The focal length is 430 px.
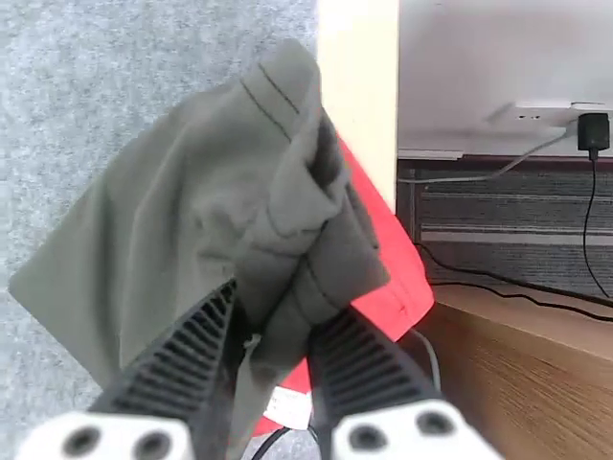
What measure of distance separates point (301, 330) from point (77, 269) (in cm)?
15.3

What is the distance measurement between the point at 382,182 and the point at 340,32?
0.087 meters

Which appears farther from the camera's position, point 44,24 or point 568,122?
point 568,122

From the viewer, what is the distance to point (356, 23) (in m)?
0.243

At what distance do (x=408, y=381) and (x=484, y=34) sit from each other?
1.223ft

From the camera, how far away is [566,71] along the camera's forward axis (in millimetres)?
407

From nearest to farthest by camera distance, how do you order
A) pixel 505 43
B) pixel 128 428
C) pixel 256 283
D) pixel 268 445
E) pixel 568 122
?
pixel 128 428
pixel 256 283
pixel 268 445
pixel 505 43
pixel 568 122

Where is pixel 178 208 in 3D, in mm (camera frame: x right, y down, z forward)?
(-54, -7, 193)

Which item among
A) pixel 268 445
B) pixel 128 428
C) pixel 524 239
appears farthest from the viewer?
pixel 524 239

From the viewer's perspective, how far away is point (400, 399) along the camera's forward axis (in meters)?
0.084

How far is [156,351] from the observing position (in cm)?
9.5

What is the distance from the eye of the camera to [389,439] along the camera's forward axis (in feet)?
0.238

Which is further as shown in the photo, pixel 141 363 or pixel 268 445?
pixel 268 445

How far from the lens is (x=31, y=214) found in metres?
0.253

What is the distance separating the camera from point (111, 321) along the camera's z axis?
22.0 cm

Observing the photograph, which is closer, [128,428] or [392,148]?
[128,428]

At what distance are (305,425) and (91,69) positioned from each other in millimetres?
235

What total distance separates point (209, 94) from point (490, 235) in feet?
2.905

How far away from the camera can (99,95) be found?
254 millimetres

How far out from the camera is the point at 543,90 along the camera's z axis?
445 mm

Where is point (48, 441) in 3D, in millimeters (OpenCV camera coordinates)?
(-41, 36, 71)

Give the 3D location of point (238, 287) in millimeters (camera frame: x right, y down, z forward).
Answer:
(-17, 18, 121)

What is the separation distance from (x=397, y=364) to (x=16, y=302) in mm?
246
